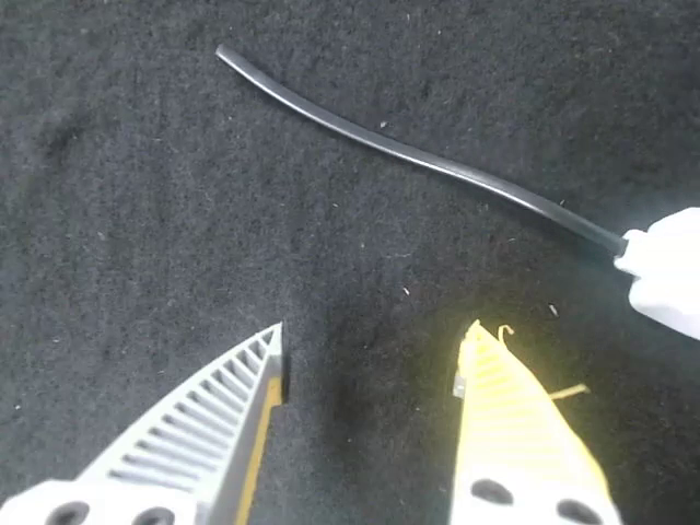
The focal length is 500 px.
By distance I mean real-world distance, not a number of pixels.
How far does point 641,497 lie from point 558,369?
0.039 meters

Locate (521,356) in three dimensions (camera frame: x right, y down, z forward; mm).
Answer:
(52, 28, 141)

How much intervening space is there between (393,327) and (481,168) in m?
0.054

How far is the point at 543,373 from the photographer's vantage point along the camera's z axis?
0.140 meters

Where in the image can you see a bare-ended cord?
[416,159]

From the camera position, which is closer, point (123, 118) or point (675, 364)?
point (675, 364)

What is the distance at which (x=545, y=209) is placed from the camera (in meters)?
0.145

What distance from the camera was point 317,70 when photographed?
0.513 feet

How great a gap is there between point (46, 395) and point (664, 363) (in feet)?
0.586

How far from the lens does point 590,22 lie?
15.1cm

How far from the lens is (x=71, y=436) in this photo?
14.8 centimetres

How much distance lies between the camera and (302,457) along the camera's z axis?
14.2 centimetres

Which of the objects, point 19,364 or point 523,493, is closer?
point 523,493

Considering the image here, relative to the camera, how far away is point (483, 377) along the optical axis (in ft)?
0.338

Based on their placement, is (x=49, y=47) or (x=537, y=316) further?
(x=49, y=47)

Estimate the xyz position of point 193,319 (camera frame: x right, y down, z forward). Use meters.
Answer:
(-0.043, 0.019, 0.150)

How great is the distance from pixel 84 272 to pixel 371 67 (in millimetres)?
109

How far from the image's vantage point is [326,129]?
0.154 meters
